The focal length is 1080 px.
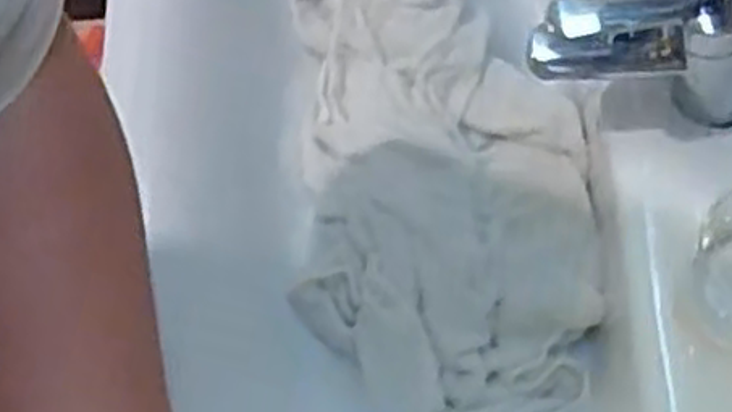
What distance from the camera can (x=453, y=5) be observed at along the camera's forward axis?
2.390 feet

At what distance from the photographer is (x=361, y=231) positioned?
66.8cm

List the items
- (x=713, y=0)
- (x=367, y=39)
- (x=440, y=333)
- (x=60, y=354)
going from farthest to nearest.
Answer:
(x=367, y=39) > (x=440, y=333) > (x=713, y=0) > (x=60, y=354)

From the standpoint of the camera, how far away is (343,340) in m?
0.662

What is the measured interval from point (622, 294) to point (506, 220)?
84 mm

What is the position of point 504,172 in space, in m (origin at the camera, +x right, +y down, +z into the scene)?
(0.090, -0.022, 0.695)

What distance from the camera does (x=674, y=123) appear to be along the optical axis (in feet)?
2.046

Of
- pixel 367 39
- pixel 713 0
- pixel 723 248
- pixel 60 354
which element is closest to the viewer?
pixel 60 354

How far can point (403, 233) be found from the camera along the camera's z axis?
66.1cm

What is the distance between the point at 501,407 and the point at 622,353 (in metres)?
0.080

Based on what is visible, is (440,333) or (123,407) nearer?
(123,407)

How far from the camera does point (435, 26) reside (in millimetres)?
717

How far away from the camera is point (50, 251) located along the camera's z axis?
403mm

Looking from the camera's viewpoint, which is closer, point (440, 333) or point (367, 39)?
point (440, 333)

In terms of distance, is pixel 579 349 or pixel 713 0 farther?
pixel 579 349

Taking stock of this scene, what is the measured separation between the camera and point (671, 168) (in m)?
0.610

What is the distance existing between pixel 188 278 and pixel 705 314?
31.9 cm

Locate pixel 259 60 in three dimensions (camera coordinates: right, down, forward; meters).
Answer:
(-0.074, -0.101, 0.750)

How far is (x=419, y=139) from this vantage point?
69.1 centimetres

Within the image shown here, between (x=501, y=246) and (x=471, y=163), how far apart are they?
0.199 feet

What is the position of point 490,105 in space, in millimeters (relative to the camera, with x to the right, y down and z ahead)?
(83, -67, 717)

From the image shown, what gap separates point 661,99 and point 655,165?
43 millimetres

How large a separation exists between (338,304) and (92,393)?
275 millimetres
